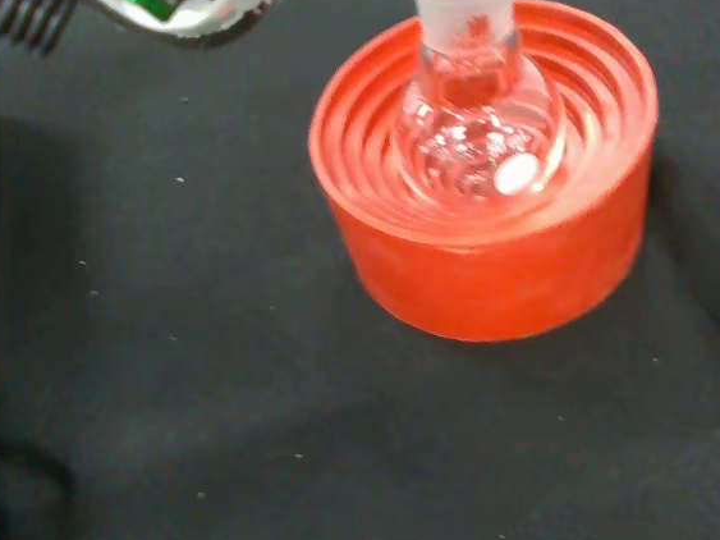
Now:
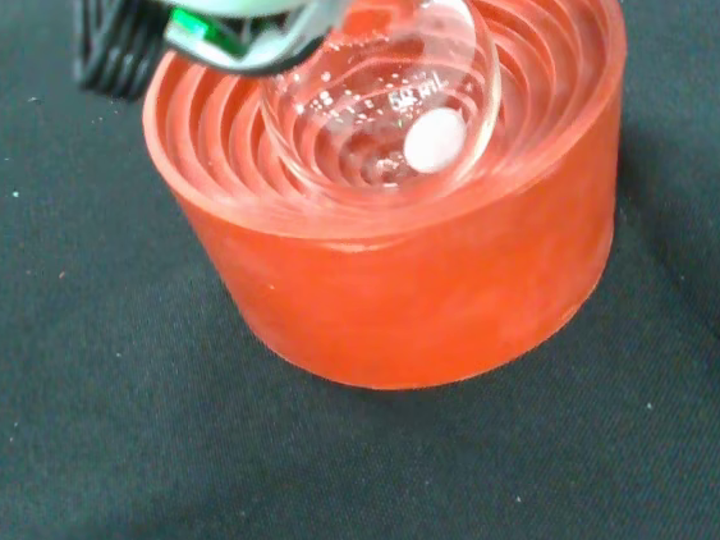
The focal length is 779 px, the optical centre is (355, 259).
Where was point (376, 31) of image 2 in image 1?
[480, 99]
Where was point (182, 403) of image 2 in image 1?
[323, 344]
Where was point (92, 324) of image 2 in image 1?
[252, 284]
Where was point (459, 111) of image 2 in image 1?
[534, 154]
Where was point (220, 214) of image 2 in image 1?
[370, 222]
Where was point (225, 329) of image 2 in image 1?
[351, 293]
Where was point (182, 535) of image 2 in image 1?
[329, 432]
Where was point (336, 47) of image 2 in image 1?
[451, 108]
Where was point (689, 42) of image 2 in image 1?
[713, 82]
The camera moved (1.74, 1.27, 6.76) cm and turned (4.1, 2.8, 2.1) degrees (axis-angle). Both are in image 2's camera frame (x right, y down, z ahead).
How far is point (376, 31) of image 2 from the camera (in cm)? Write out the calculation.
Match in image 1: (480, 99)
Lens distortion: small
Without the rotation = (480, 99) rotated by (-4.1, -2.8, -2.1) degrees = (435, 154)
Shift in y = 154 - 31 = 123 px
Pixels from centre = 154 - 259 = -105 px
Depth = (focal length * move down - pixels from centre * move ahead) / shift = (779 * 1.27 - (-105) * 6.76) / 123 = (989.33 - (-709.8)) / 123 = 1699.13 / 123 = 13.8 cm
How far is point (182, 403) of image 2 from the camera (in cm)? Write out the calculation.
Match in image 1: (323, 344)
Lens distortion: small
Without the rotation = (323, 344) rotated by (-4.1, -2.8, -2.1) degrees = (288, 403)
Shift in x = 288 - 182 = 106 px
Pixels from centre = 288 - 355 = -67 px
Depth = (focal length * move right - pixels from centre * move ahead) / shift = (779 * 1.74 - (-67) * 6.76) / 106 = (1355.46 - (-452.92)) / 106 = 1808.38 / 106 = 17.1 cm
